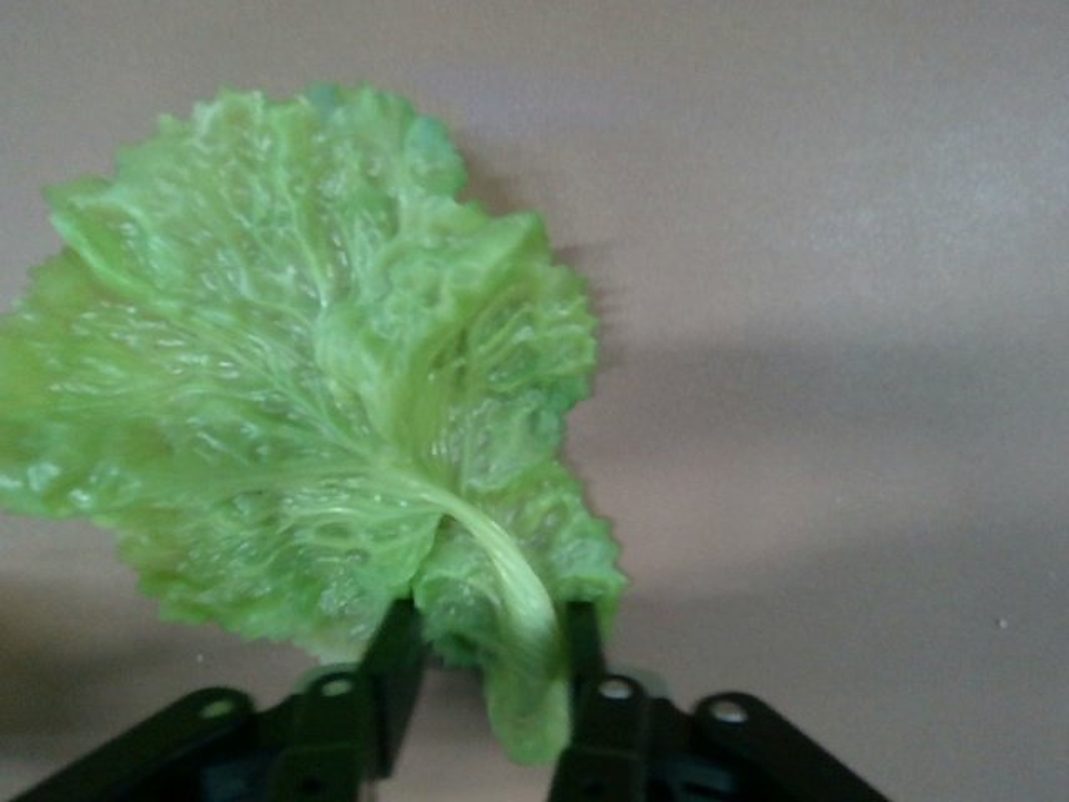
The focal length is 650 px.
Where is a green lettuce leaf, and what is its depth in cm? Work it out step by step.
Pixel: (298, 371)
Edge pixels: (46, 262), (568, 473)
Span in the image = √((568 - 46)² + (473 - 262)²) = 563 px
Physical span ≈ 10.3 cm
Distance from the camera = focal length · physical span / span in the image = 650 · 10.3 / 563 = 11.9 cm
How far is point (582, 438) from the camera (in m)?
0.155
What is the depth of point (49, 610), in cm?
16.0
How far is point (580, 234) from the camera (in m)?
0.151
